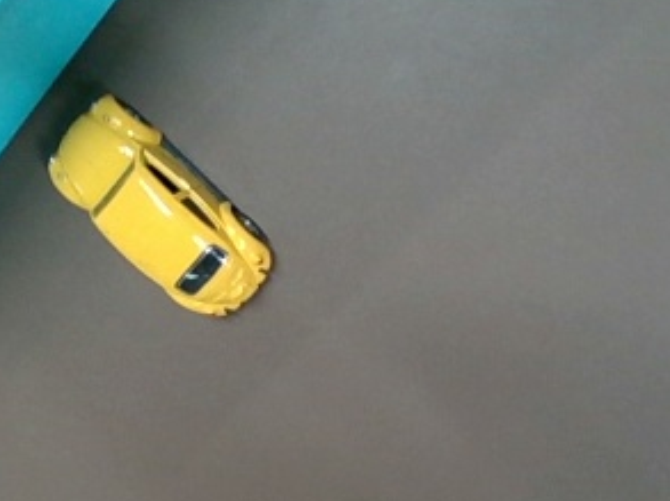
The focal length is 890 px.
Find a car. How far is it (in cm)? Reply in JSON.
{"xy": [156, 239], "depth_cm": 36.9}
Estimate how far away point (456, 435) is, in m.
0.405
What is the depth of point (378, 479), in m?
0.417
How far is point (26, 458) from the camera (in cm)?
44.7
